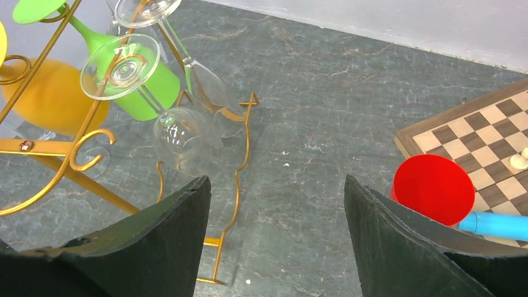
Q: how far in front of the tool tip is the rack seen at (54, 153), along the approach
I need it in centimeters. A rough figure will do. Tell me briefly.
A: Close to 6cm.
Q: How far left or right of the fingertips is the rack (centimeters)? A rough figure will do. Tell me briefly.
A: 16cm to the left.
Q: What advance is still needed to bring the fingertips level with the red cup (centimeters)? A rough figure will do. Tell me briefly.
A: 12cm or so.
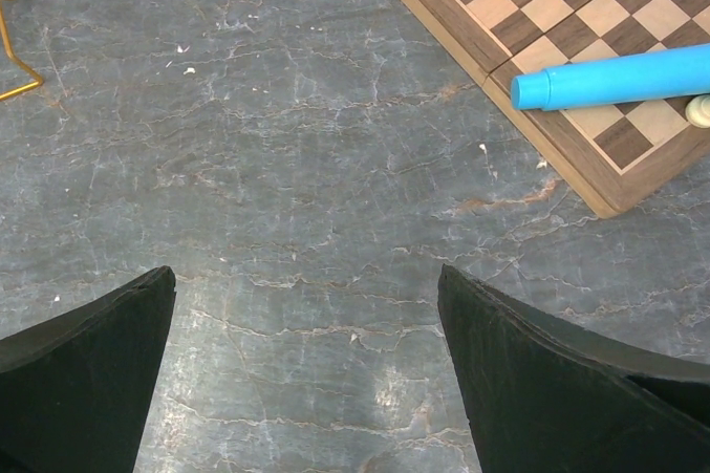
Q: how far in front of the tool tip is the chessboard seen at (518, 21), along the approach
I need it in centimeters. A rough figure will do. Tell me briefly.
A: Close to 27cm.
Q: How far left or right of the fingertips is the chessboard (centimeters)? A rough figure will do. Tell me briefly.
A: 17cm to the right.
